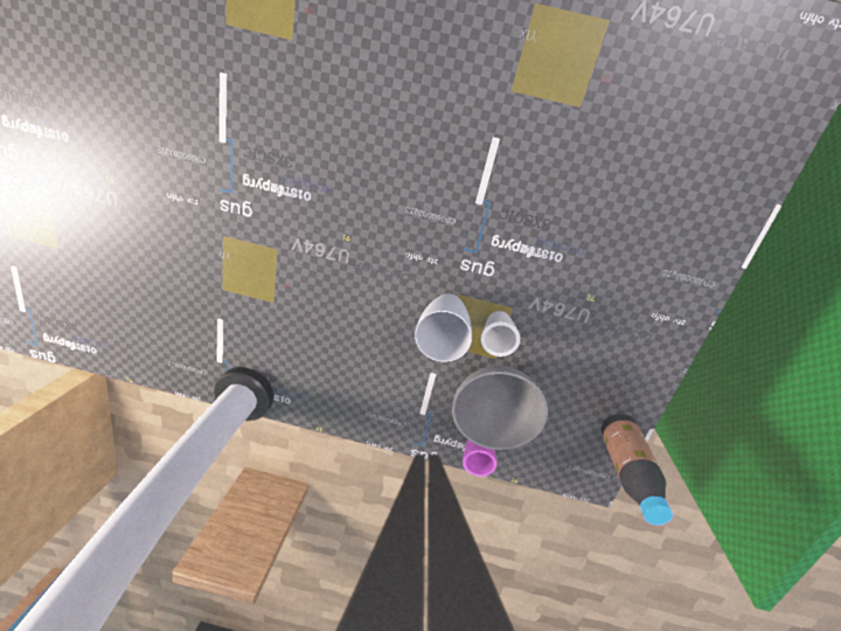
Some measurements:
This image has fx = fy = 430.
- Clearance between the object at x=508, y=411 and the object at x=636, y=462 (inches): 3.9
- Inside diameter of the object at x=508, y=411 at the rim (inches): 4.6
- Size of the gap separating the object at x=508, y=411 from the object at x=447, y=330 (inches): 1.8
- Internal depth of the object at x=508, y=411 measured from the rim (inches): 2.4
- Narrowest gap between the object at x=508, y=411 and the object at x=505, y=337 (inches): 0.7
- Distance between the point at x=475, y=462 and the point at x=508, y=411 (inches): 3.8
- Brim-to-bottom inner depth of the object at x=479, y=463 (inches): 1.9
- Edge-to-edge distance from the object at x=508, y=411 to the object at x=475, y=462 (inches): 0.6
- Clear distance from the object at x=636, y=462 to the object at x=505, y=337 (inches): 7.6
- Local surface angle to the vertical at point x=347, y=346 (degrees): 90
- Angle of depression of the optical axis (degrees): 65
